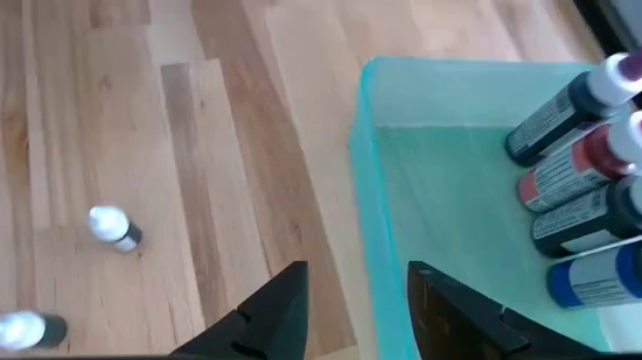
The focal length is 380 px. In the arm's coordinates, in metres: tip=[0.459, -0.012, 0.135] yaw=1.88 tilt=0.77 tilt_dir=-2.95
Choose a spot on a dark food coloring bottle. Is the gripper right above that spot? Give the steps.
Dark food coloring bottle: at (637, 273)
Spot straight below the gripper: (316, 325)
Error right in the picture ≈ 0.174 m
Error up in the picture ≈ 0.023 m
Picture right, in the arm's axes = (cos(yaw), sin(yaw)) = (cos(1.88), sin(1.88)) = (-0.304, 0.953)
Picture up, in the arm's axes = (-sin(yaw), cos(yaw)) = (-0.953, -0.304)
Move = error right × picture right + error up × picture up = 0.174 × (-0.304, 0.953) + 0.023 × (-0.953, -0.304) = (-0.075, 0.159) m
Target = tip + move = (0.459, -0.012) + (-0.075, 0.159) = (0.384, 0.147) m
Distance to move = √((-0.075)² + 0.159²) = 0.176 m
Lined up (within 0.02 m)? 0.176 ≥ 0.02, so no
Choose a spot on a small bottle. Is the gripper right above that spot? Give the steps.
Small bottle: at (591, 99)
Spot straight below the gripper: (316, 325)
Error right in the picture ≈ 0.166 m
Error up in the picture ≈ 0.131 m
Picture right, in the arm's axes = (cos(yaw), sin(yaw)) = (cos(1.88), sin(1.88)) = (-0.304, 0.953)
Picture up, in the arm's axes = (-sin(yaw), cos(yaw)) = (-0.953, -0.304)
Move = error right × picture right + error up × picture up = 0.166 × (-0.304, 0.953) + 0.131 × (-0.953, -0.304) = (-0.175, 0.118) m
Target = tip + move = (0.459, -0.012) + (-0.175, 0.118) = (0.284, 0.106) m
Distance to move = √((-0.175)² + 0.118²) = 0.211 m
Lined up (within 0.02 m)? 0.211 ≥ 0.02, so no
